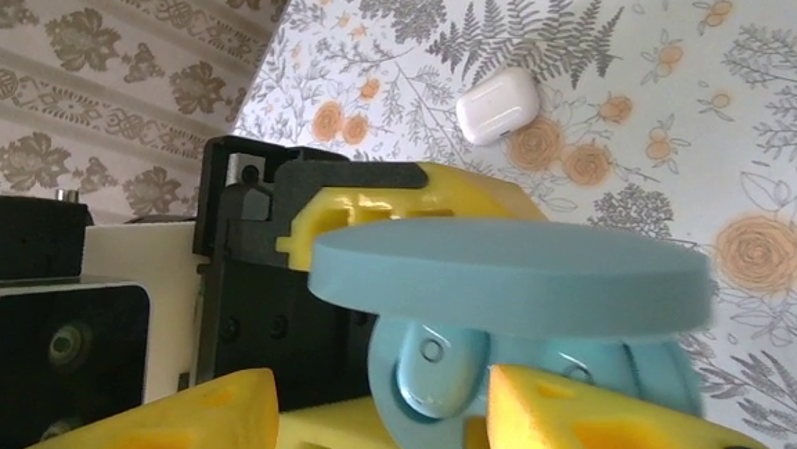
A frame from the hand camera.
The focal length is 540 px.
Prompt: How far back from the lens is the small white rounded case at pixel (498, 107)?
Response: 37.9 cm

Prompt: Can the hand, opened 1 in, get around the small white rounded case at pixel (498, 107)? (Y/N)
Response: N

